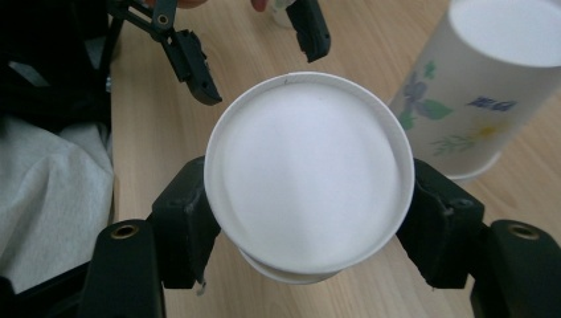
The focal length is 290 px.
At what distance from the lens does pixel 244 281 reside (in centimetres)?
24.1

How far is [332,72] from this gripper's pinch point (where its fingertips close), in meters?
0.25

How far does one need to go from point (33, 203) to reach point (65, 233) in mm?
37

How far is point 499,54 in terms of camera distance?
4.27 inches

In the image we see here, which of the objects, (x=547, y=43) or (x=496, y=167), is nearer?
(x=547, y=43)

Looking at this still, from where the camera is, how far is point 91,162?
285 millimetres

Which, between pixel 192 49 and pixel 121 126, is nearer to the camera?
pixel 192 49

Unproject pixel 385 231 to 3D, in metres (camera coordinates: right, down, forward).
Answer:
(0.026, 0.018, 0.070)

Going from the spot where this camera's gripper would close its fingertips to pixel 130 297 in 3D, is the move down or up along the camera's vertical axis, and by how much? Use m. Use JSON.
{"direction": "down", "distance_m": 0.018}

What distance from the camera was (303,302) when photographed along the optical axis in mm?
229

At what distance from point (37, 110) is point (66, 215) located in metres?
0.12

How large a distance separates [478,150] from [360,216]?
0.11 m

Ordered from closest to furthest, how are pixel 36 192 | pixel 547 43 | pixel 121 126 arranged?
pixel 547 43
pixel 36 192
pixel 121 126

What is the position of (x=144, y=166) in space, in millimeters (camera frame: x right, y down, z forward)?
(-141, 8, 299)

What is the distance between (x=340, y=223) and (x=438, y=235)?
0.02m

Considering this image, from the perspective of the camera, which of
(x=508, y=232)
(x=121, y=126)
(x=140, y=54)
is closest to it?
(x=508, y=232)

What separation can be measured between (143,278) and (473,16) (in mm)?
148

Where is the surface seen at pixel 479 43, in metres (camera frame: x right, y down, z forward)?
(0.078, -0.045, 0.111)

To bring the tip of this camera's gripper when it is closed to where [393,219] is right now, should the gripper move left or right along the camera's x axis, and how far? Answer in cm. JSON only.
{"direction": "right", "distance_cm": 1.9}

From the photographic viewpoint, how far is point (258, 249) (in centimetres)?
7.0

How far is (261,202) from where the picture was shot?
73 mm

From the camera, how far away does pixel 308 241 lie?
0.07 metres

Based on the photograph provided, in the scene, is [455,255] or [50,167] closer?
[455,255]

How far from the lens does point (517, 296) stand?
0.05 metres

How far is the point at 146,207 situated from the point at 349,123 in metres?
0.26

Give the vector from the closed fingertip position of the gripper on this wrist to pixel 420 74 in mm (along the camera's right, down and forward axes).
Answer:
(60, -48, 29)

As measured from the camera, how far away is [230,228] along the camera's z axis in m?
0.07
